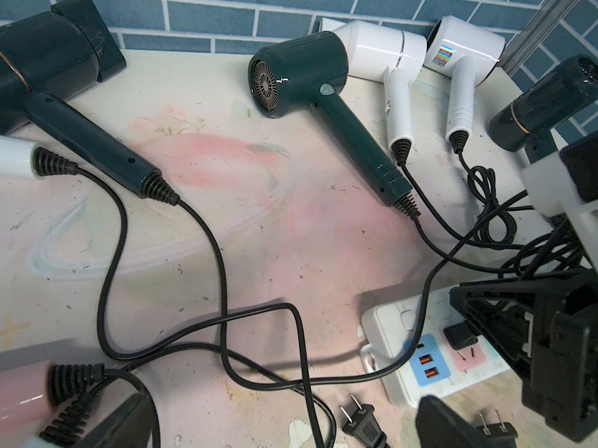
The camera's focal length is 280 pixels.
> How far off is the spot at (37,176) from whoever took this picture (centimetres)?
24.0 cm
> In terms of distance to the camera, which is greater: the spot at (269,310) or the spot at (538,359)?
The spot at (269,310)
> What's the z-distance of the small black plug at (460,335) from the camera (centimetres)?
24.4 cm
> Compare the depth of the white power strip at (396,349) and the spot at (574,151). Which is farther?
The white power strip at (396,349)
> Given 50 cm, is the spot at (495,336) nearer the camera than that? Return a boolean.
True
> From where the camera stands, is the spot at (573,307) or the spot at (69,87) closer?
The spot at (573,307)
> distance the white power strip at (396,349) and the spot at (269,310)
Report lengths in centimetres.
11.1 cm
